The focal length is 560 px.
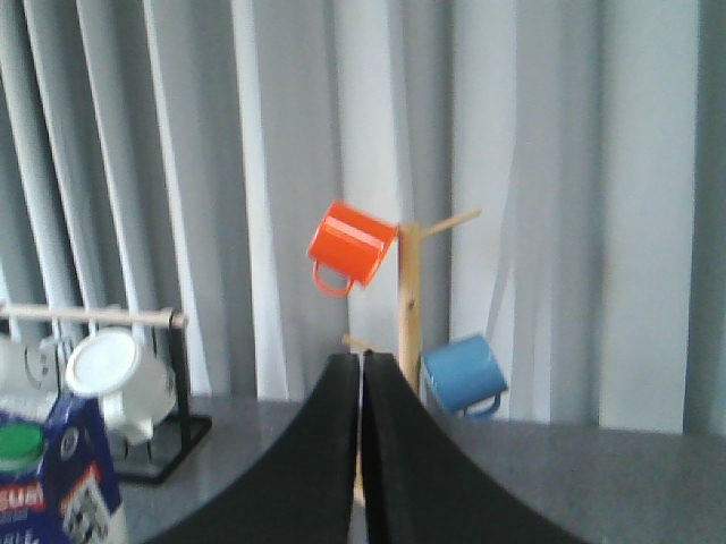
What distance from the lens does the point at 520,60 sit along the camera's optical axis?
0.593 meters

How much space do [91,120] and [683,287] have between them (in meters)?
0.755

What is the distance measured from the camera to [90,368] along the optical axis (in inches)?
21.31

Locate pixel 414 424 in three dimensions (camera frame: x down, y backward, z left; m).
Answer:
(0.025, -0.084, -0.008)

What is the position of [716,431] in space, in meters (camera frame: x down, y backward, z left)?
(0.212, -0.692, -0.439)

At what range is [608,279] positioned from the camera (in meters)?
0.661

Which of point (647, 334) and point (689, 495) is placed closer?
point (689, 495)

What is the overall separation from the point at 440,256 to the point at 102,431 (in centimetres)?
46.3

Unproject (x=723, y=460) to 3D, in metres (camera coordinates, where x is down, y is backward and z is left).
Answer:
(0.230, -0.639, -0.413)

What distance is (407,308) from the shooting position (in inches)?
21.43

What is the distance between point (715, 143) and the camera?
612 mm

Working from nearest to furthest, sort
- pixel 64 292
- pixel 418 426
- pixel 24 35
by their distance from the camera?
pixel 418 426 → pixel 24 35 → pixel 64 292

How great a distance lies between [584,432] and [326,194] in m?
0.440

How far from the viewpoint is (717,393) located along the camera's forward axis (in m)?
0.680

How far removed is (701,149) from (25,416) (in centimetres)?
66.5

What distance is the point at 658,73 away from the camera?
22.84 inches

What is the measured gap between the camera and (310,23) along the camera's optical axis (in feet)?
2.165

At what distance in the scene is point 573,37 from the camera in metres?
0.610

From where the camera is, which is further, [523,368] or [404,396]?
[523,368]

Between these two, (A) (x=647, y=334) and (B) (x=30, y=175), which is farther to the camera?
(B) (x=30, y=175)

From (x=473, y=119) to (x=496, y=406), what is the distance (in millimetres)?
315

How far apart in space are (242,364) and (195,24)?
0.460 metres

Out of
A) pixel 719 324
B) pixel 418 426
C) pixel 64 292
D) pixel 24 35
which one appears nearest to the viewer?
pixel 418 426
